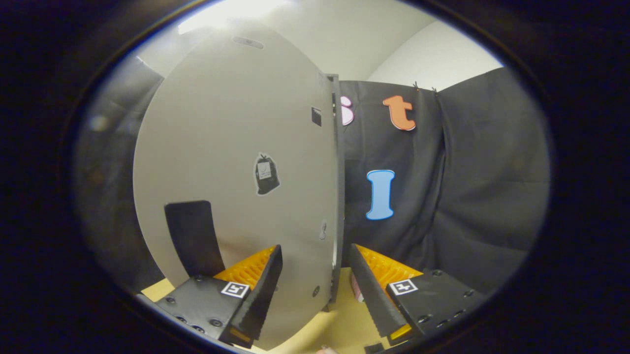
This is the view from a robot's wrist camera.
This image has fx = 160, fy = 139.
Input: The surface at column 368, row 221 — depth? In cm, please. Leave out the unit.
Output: 81.8
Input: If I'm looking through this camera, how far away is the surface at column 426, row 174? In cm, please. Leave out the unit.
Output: 74.6
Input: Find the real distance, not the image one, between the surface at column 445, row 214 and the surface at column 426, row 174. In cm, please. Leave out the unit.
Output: 30.3
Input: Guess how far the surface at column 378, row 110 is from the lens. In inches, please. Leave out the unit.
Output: 30.6
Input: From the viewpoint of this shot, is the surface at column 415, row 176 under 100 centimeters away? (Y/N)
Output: Y
